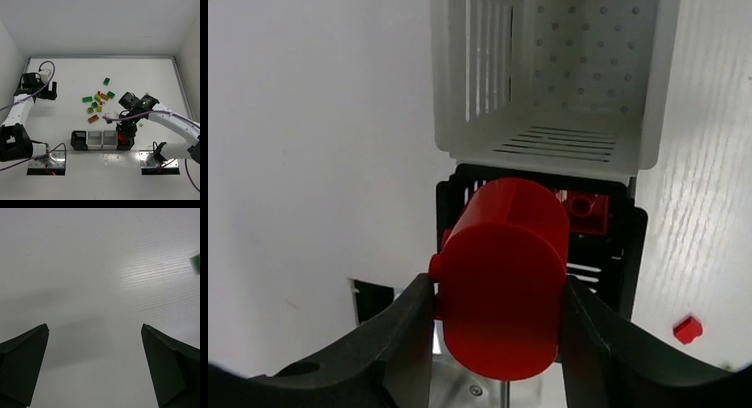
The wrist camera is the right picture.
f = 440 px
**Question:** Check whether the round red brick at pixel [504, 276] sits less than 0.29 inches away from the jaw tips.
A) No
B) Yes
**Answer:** A

